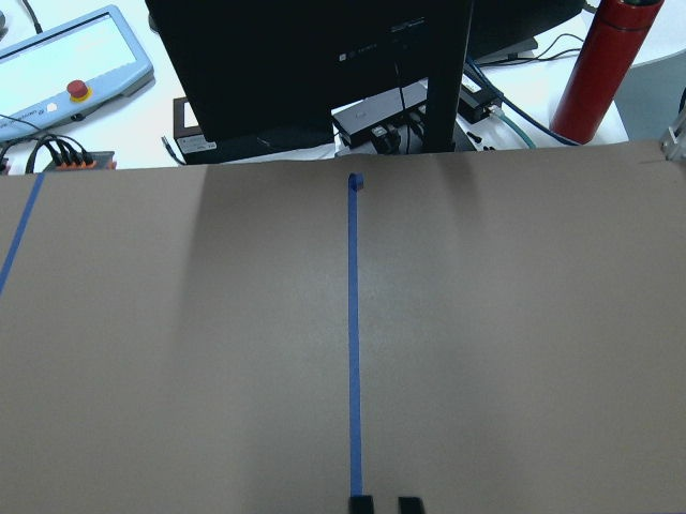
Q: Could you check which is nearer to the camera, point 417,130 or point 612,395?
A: Point 612,395, I think.
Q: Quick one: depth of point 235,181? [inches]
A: Roughly 23.9 inches.
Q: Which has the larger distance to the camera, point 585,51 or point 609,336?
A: Point 585,51, it's more distant.
